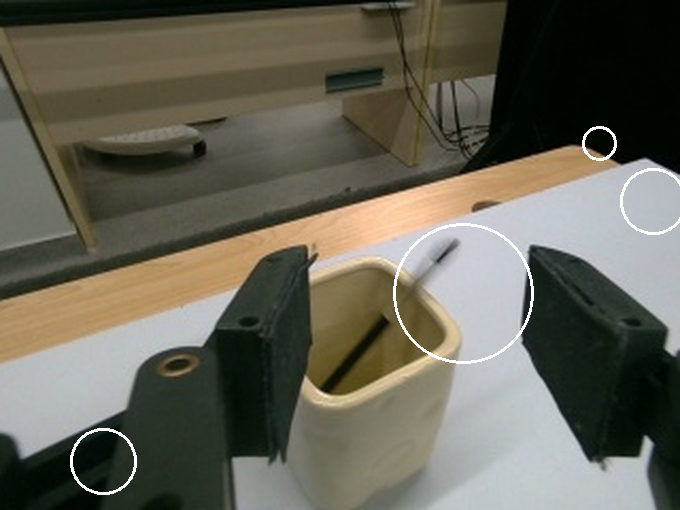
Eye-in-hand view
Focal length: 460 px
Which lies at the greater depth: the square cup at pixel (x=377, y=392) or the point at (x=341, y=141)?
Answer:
point at (x=341, y=141)
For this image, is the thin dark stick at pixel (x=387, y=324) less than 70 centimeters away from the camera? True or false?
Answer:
true
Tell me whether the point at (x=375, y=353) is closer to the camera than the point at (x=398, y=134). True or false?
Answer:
true
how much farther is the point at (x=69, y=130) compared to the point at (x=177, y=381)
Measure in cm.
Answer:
118.3
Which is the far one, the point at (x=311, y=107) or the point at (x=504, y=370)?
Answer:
point at (x=311, y=107)
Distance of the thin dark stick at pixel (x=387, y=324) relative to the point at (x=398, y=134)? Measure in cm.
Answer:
167.4
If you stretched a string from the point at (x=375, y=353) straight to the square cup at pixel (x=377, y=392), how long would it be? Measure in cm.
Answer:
10.2
